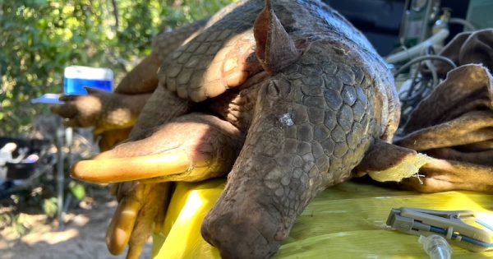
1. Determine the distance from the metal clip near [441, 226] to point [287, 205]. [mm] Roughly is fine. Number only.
109
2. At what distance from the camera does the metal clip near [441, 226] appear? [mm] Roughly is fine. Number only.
443
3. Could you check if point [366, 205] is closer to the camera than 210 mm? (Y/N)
N
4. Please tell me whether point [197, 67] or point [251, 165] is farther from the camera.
point [197, 67]
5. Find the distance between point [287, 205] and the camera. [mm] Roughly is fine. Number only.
420
